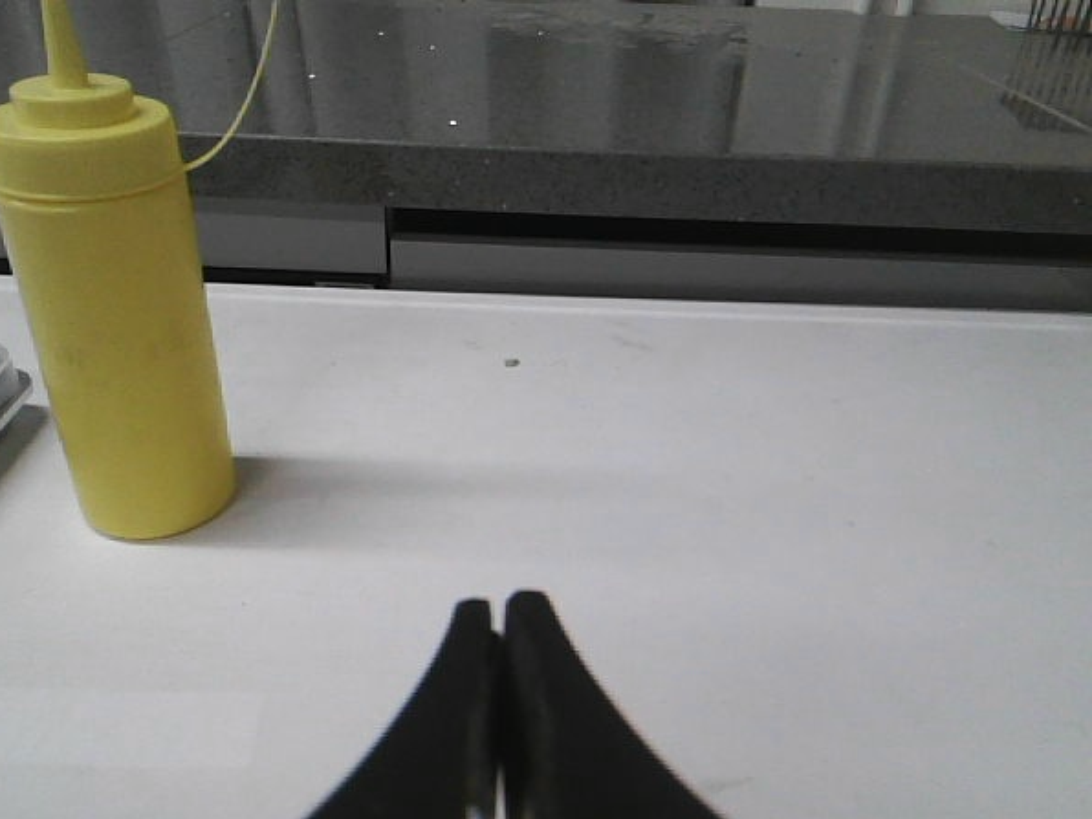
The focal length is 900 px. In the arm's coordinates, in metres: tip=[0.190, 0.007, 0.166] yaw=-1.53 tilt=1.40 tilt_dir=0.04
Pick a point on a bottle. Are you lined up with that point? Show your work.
Bottle: at (88, 184)
Going straight down, the gripper lands: below the image
Offset right in the image ≈ -0.134 m
Offset up in the image ≈ 0.199 m
Image right, in the arm's axes = (cos(yaw), sin(yaw)) = (cos(-1.53), sin(-1.53)) = (0.041, -0.999)
Image up, in the arm's axes = (-sin(yaw), cos(yaw)) = (0.999, 0.041)
Move = offset right * image right + offset up * image up = -0.134 * (0.041, -0.999) + 0.199 * (0.999, 0.041) = (0.193, 0.142) m
Target = tip + move = (0.190, 0.007) + (0.193, 0.142) = (0.383, 0.149) m
Length of the move = sqrt(0.193^2 + 0.142^2) = 0.240 m
Lined up (within 0.02 m)? 0.240 >= 0.02, so no
